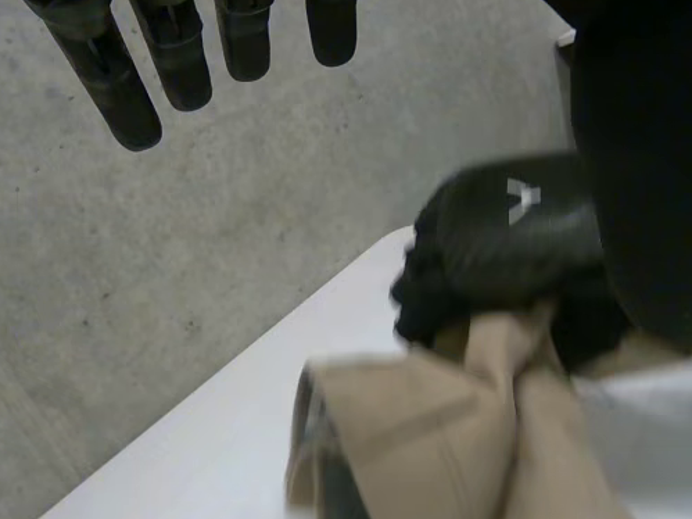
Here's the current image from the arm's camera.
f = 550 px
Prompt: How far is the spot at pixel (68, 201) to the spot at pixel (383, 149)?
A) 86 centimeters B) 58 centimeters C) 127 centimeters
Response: B

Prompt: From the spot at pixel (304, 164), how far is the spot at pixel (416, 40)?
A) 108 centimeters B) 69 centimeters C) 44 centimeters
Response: C

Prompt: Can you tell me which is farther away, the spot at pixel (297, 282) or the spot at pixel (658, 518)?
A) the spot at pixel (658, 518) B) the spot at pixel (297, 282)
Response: B

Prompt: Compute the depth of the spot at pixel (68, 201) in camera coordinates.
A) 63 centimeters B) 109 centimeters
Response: A

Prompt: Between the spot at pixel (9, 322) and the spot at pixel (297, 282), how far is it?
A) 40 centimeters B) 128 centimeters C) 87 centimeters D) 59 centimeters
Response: A

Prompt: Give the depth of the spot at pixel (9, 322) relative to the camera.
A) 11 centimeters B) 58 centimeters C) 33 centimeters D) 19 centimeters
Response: B

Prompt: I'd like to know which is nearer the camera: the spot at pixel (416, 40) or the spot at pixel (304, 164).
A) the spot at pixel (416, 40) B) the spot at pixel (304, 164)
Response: B

